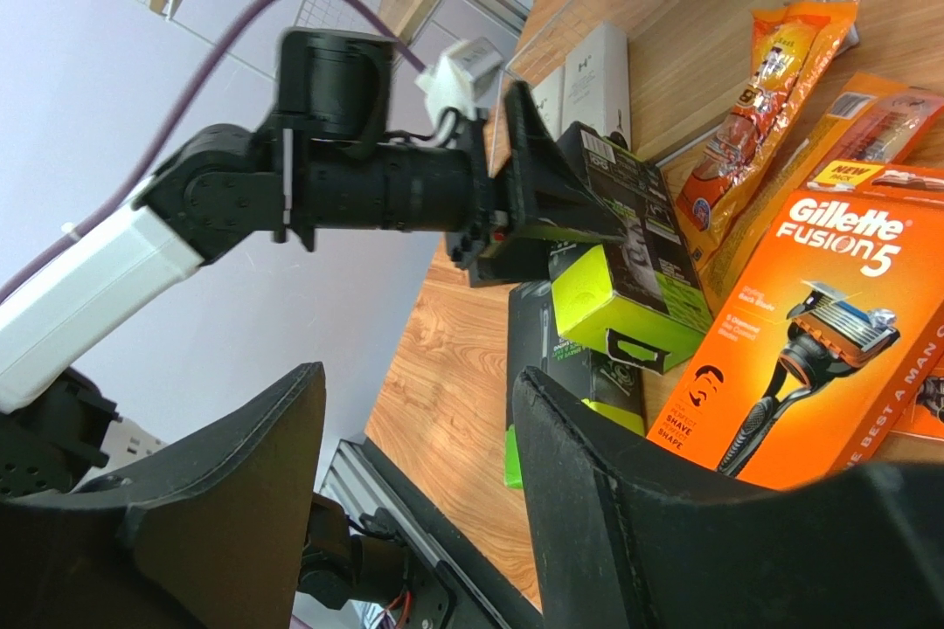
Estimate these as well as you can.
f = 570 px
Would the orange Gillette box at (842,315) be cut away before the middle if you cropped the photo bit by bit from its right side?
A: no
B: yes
B
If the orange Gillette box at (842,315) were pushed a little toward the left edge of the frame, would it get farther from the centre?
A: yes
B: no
B
